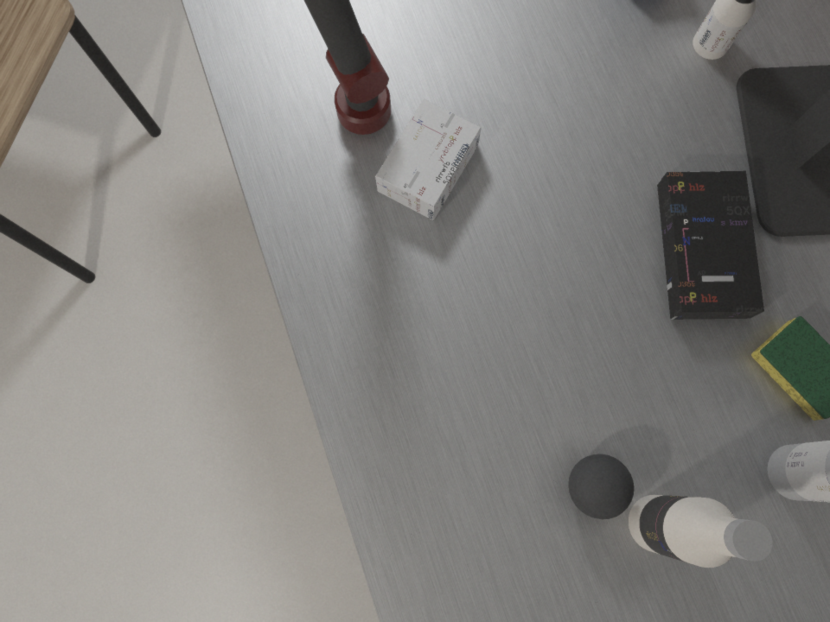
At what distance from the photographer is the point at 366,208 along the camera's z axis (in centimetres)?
85.5

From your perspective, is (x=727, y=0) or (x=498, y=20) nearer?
(x=727, y=0)

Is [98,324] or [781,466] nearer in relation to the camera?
[781,466]

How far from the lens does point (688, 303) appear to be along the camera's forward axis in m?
0.785

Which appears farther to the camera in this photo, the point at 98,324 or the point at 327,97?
the point at 98,324

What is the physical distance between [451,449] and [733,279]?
0.367m

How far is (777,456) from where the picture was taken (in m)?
0.765

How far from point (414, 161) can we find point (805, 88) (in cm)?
49.6

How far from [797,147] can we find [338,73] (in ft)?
1.808

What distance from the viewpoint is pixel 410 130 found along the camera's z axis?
32.64 inches

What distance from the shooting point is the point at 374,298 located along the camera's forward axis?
82.9 cm

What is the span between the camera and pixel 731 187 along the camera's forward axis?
0.817 meters

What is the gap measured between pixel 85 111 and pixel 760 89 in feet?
4.891

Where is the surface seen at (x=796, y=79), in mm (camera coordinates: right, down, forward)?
(472, -286, 877)

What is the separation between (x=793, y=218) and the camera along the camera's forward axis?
2.740ft

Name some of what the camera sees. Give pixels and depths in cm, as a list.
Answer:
- sponge (799, 365): 77.6 cm
- bottle (696, 530): 60.3 cm

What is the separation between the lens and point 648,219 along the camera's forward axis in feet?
2.780

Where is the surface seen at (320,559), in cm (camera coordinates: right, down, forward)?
(-19.5, 51.1, 145.9)
